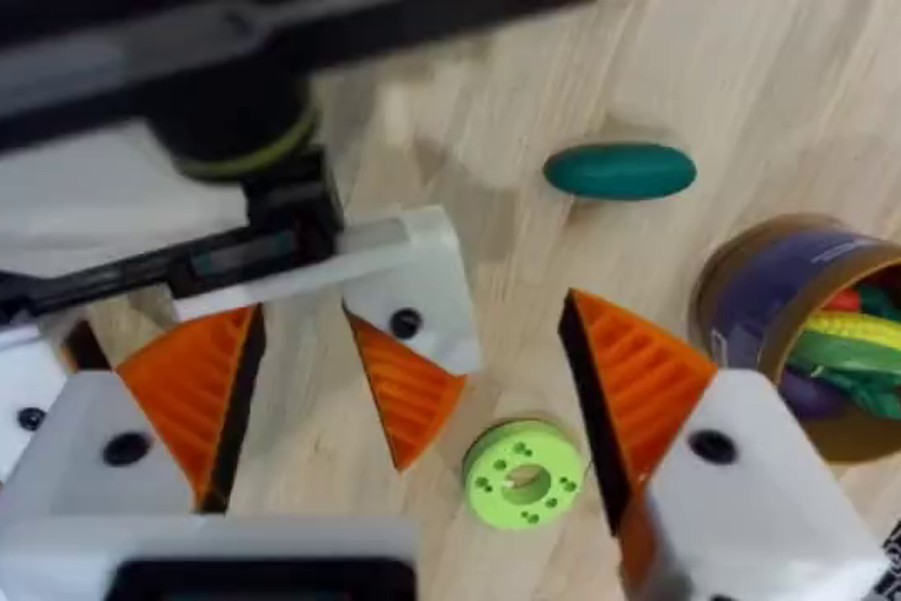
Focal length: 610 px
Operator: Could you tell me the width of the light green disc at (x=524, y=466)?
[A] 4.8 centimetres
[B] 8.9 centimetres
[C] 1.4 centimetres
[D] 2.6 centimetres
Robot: [B]
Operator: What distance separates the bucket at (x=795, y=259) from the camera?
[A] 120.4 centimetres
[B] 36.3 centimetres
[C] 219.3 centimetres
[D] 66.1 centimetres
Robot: [B]
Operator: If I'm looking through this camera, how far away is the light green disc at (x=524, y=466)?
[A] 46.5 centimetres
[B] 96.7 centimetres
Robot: [A]
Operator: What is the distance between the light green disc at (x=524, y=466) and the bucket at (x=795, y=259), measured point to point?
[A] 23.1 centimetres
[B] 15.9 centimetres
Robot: [A]
